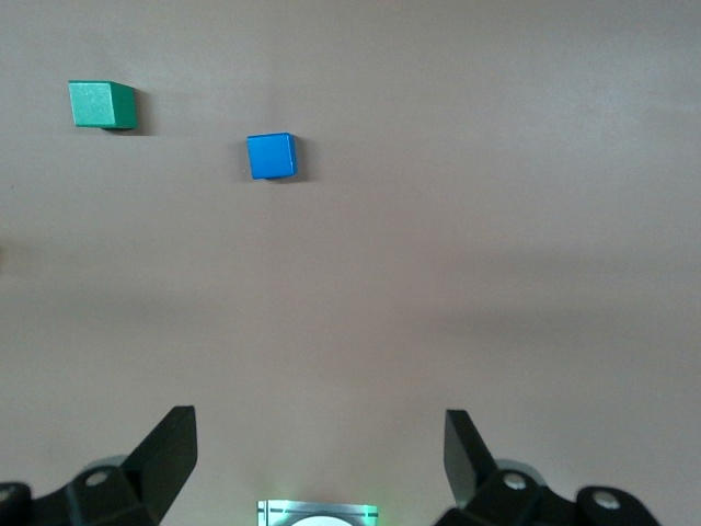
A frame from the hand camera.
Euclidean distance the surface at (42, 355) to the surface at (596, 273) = 31.6 in
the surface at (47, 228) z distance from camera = 22.4 in
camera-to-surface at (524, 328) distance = 23.8 in
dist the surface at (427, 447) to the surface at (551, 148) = 18.5 in
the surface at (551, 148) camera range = 21.2 in
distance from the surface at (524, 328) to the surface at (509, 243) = 5.0 in
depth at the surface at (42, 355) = 24.3 in
